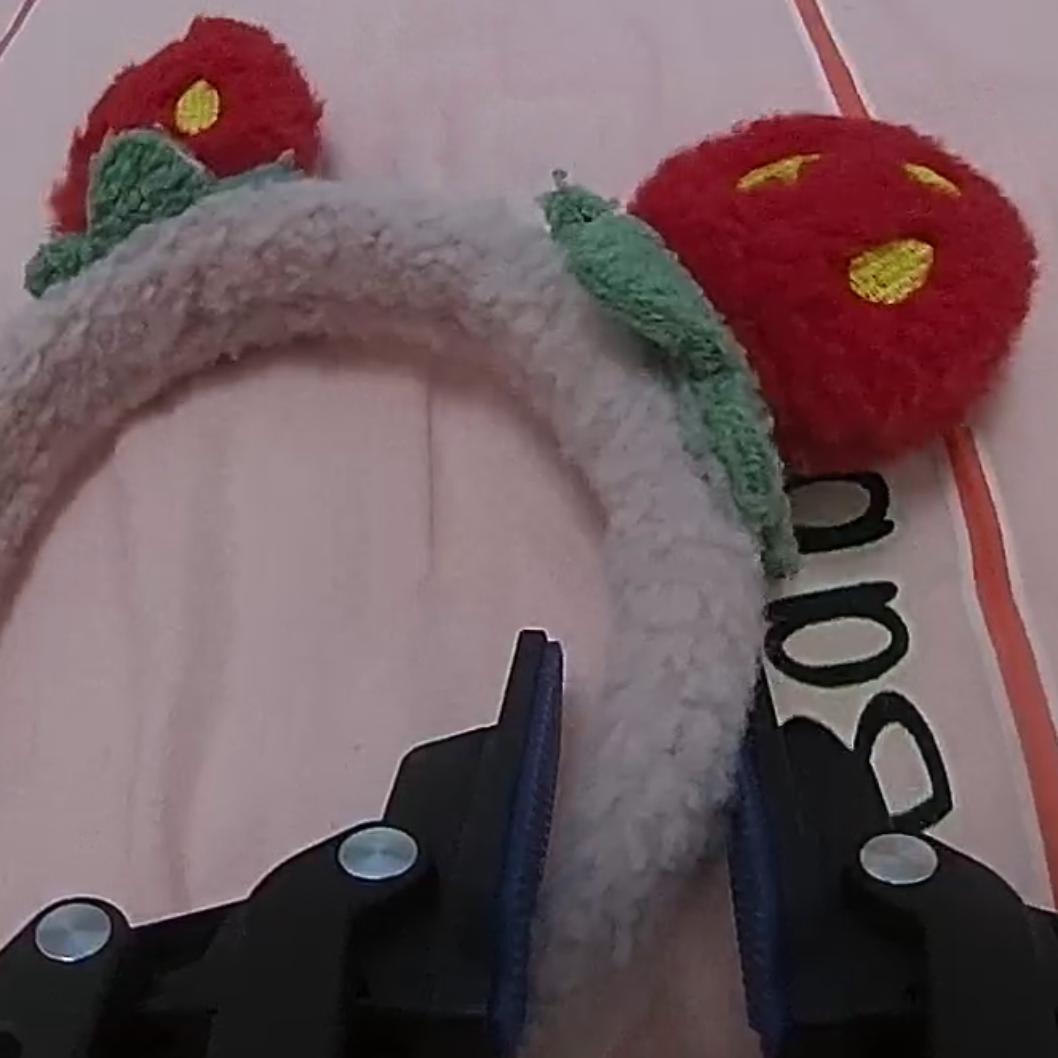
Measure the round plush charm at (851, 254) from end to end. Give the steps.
Actual span ≈ 5.4 cm
Endpoints: (766, 119), (956, 422)
Span in pixels = sqrt((956 - 766)^2 + (422 - 119)^2) = 358 px
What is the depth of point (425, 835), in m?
0.085
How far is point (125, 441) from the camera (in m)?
0.167
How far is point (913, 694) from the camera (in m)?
0.134
